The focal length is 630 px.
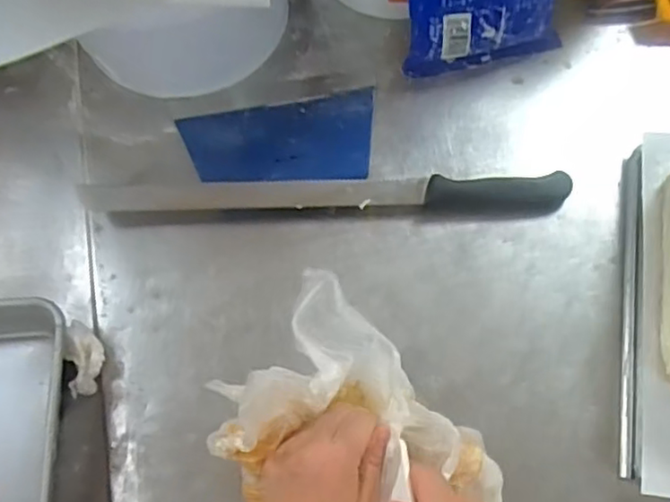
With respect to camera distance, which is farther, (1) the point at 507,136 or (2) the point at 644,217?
(1) the point at 507,136

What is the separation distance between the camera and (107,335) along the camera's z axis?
513mm

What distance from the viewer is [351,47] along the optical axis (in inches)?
23.27

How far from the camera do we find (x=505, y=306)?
510 mm

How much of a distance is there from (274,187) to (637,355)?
316mm

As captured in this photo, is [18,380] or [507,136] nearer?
[18,380]

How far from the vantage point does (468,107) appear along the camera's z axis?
57.0 cm

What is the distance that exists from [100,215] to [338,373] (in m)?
0.253

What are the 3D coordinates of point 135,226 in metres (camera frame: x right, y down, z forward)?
(-0.167, -0.021, 0.532)

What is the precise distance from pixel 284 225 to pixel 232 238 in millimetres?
44

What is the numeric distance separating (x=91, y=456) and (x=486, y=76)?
465 mm

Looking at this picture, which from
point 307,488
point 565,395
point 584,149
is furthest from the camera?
point 584,149

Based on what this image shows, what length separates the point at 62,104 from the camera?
57.7cm

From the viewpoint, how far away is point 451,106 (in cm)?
57.2

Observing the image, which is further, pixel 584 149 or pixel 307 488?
pixel 584 149

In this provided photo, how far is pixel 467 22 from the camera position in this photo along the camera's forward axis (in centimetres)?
53.7

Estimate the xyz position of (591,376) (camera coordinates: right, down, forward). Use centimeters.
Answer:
(19.8, 9.7, 48.7)

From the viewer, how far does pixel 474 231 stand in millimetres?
529

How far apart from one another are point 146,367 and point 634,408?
37.6 cm

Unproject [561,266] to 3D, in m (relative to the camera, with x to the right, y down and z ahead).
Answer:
(0.187, 0.013, 0.521)

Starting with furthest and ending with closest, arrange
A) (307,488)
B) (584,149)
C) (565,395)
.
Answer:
(584,149) > (565,395) > (307,488)

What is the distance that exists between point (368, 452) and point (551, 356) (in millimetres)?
174

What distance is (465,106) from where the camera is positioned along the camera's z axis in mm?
571
